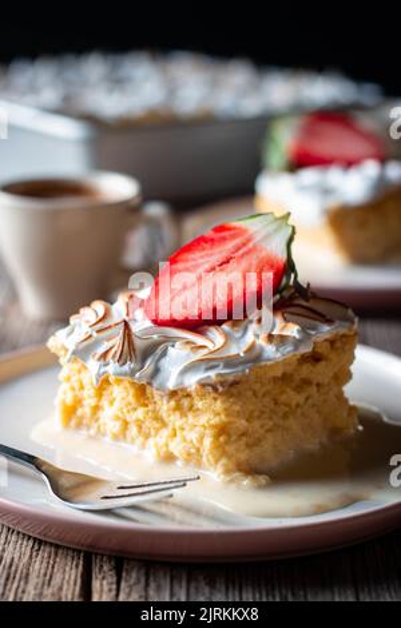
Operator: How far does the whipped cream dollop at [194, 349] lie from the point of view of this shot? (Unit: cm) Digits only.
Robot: 43.2
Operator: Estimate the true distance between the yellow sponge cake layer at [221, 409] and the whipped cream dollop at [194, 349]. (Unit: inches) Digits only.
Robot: 0.7
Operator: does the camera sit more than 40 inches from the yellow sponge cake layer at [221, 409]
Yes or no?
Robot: no
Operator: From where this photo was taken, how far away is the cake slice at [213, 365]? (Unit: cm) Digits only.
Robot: 42.6
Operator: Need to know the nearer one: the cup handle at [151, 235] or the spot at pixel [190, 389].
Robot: spot at pixel [190, 389]
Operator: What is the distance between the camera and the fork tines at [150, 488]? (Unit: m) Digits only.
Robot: 0.417
